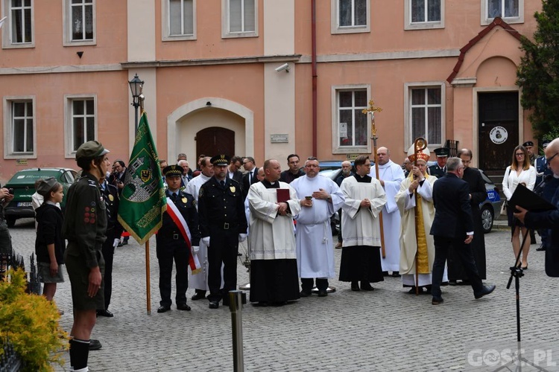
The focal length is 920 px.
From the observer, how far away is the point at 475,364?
803 centimetres

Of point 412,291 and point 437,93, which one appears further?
point 437,93

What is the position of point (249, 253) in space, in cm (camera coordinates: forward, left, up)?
(1273, 42, -93)

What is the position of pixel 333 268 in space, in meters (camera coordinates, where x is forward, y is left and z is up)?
(13.10, -0.77, -1.18)

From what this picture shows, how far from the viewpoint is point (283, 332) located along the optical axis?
10.1 metres

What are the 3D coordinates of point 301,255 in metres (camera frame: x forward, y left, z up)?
(13.05, -0.31, -0.99)

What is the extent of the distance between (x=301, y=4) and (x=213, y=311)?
18.5 m

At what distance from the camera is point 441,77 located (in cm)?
2786

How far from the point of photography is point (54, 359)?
6562 millimetres

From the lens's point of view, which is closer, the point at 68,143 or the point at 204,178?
the point at 204,178

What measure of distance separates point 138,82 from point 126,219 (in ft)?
48.6

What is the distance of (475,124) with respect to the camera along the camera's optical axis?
27.3m

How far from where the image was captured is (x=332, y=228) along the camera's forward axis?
21.7m

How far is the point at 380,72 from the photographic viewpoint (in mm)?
28312

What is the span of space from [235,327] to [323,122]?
75.0 feet

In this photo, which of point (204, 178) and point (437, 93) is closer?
point (204, 178)

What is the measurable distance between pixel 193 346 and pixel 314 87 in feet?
65.7

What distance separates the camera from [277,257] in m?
12.2

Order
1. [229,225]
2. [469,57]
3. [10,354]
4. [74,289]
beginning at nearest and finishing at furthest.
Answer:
[10,354] < [74,289] < [229,225] < [469,57]

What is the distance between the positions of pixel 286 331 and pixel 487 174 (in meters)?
18.4

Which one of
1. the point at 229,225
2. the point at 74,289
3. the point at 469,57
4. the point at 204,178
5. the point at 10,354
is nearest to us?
the point at 10,354

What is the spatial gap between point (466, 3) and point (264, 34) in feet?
20.4

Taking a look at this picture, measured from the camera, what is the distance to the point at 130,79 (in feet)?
97.8
